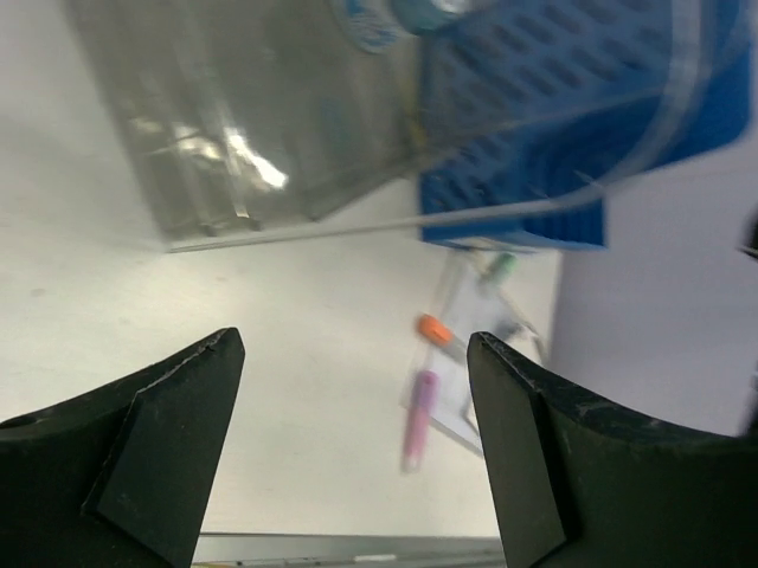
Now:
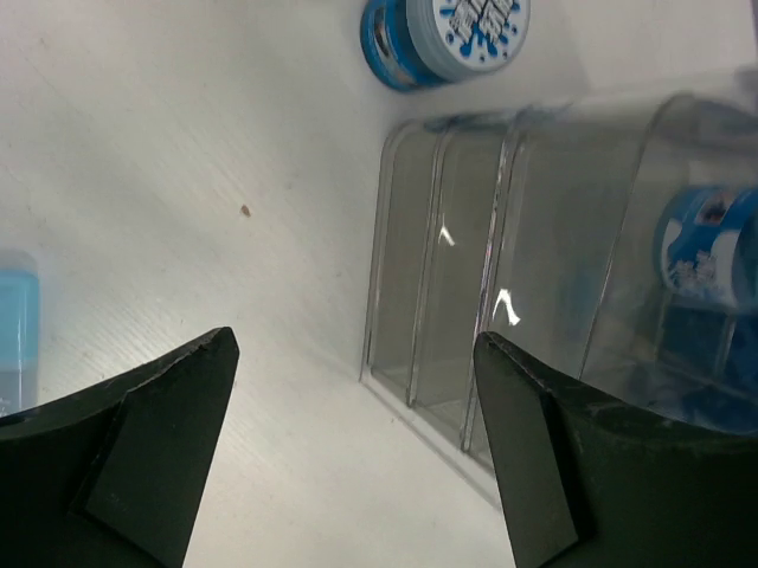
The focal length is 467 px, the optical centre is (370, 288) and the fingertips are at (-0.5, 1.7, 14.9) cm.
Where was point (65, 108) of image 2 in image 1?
out of view
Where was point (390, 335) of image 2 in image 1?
[171, 193]
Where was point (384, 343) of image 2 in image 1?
[170, 204]
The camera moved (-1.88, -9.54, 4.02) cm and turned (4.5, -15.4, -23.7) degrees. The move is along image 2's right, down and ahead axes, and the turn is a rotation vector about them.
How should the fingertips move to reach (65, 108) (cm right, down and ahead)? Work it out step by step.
In image 1: out of view, so can't triangulate
Estimated depth ≈ 21.5 cm
Right of the camera ≈ -14.2 cm
Down from the camera ≈ -8.4 cm
From the fingertips = (right, down, depth) - fingertips = (-14.2, -8.4, 21.5) - (-0.5, 1.7, 14.9) = (-13.7, -10.1, 6.6) cm
Would closing now pinch that exact spot? no
